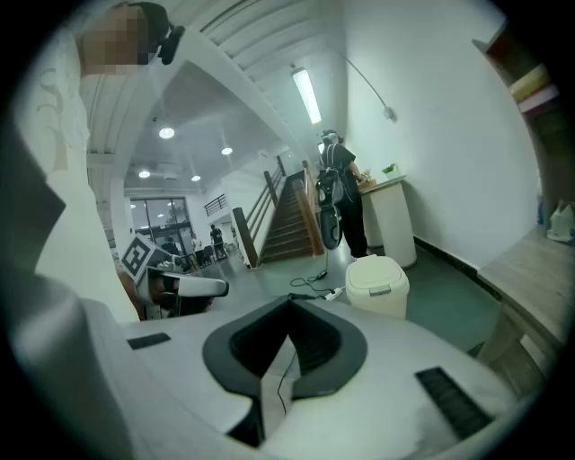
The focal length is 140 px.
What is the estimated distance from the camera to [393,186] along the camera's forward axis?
3.081 feet

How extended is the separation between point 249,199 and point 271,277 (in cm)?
215.5

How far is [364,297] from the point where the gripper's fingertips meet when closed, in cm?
41.4

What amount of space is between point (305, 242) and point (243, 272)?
1446 millimetres

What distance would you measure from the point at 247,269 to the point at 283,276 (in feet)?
4.033

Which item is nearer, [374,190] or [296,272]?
[374,190]

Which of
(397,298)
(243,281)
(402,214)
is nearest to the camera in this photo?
(397,298)

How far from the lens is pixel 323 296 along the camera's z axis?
104.2cm

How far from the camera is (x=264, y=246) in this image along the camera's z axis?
3215 mm

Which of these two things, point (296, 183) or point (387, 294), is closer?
point (387, 294)

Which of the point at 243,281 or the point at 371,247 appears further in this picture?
the point at 243,281

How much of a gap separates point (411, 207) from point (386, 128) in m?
0.897

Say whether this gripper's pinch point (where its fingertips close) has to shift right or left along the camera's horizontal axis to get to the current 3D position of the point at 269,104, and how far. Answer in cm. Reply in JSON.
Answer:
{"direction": "left", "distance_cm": 27.9}

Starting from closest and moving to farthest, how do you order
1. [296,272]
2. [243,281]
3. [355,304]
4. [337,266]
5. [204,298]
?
[204,298], [355,304], [337,266], [296,272], [243,281]

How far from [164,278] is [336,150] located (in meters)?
1.538

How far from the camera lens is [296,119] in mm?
2439

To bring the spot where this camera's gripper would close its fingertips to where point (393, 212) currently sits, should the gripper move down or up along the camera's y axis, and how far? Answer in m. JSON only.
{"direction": "up", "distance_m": 0.170}

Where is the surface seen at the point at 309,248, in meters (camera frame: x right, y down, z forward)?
(0.416, 0.411, 2.477)

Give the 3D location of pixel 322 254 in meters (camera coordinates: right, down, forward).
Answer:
(0.608, 0.481, 2.228)

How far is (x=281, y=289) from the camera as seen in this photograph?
1.486 metres

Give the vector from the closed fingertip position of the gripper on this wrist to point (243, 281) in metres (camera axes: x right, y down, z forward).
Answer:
(-0.721, 0.882, 2.032)

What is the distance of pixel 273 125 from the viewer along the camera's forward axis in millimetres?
2193

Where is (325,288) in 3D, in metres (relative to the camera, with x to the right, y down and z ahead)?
(0.369, 0.599, 1.205)

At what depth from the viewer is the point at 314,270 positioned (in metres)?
1.695

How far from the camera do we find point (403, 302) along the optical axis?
322 millimetres

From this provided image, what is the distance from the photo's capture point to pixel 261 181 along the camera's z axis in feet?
14.345

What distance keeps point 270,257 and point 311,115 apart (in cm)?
282.1
